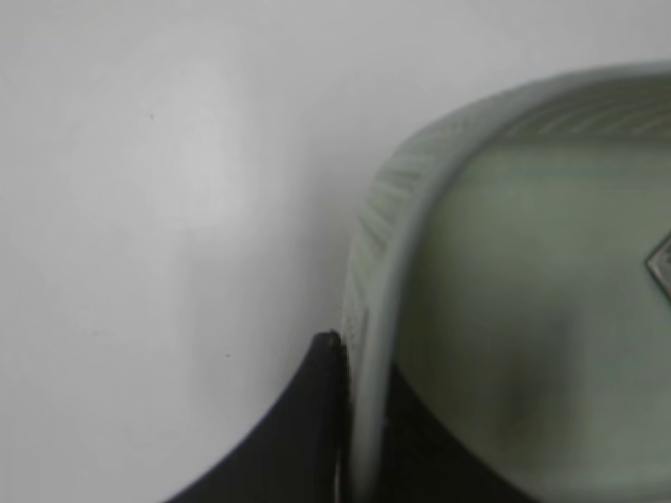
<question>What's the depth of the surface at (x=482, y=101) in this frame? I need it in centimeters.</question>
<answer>roughly 22.6 cm</answer>
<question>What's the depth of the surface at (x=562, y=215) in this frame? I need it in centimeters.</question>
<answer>roughly 17.8 cm</answer>
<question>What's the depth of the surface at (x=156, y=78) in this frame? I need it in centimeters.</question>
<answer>roughly 21.2 cm</answer>
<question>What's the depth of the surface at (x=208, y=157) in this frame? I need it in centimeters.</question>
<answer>roughly 21.8 cm</answer>
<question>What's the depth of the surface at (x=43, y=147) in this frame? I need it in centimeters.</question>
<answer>roughly 21.0 cm</answer>
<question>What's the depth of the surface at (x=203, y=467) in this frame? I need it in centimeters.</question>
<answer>roughly 23.5 cm</answer>
